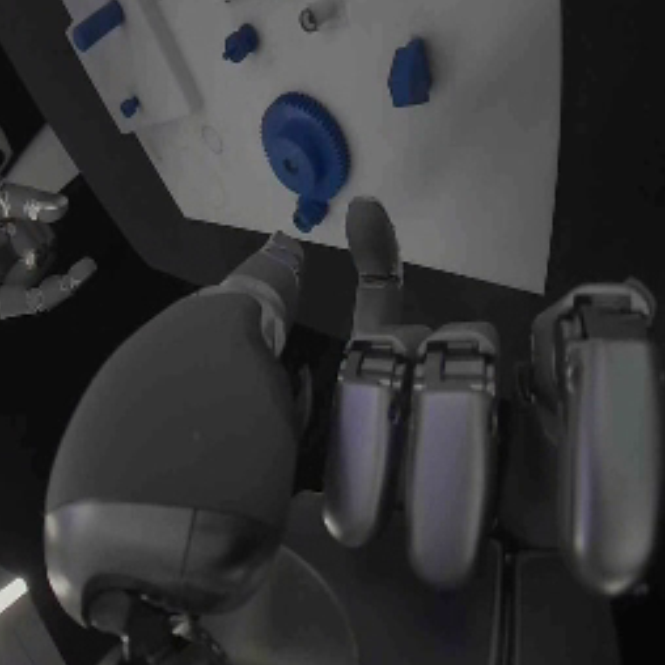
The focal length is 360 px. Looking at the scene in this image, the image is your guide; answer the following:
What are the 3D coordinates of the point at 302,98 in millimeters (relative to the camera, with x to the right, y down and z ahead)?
(-16, -100, 173)

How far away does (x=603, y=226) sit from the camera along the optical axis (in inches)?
5.23

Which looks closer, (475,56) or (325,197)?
(475,56)

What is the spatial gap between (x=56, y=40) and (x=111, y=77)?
147 mm

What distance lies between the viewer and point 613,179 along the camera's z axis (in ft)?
0.38

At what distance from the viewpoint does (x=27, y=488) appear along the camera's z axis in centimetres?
98.0

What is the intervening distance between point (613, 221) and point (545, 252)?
0.04 m

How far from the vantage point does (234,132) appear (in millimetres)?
228

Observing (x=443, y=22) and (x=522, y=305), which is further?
(x=522, y=305)

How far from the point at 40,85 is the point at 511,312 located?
62.1 centimetres

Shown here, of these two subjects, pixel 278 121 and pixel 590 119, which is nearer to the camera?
pixel 590 119

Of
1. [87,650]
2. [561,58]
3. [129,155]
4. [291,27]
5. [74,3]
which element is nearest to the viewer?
[561,58]

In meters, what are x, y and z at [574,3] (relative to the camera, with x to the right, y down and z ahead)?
(0.084, -0.086, 0.084)

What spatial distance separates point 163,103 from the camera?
0.22 m

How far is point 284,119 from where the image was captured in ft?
0.60

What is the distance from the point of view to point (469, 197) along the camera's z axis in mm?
164

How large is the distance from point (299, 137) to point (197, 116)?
0.11 meters

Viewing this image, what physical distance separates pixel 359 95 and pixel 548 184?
0.10 meters

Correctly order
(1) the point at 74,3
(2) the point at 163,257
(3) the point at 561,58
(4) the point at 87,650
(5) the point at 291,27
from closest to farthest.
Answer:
(3) the point at 561,58, (5) the point at 291,27, (1) the point at 74,3, (2) the point at 163,257, (4) the point at 87,650

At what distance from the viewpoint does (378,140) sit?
0.563ft

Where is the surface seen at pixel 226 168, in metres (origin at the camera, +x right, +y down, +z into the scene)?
(-0.085, -0.104, 0.264)

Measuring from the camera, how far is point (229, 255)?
0.37 meters

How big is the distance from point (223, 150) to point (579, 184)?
0.766ft
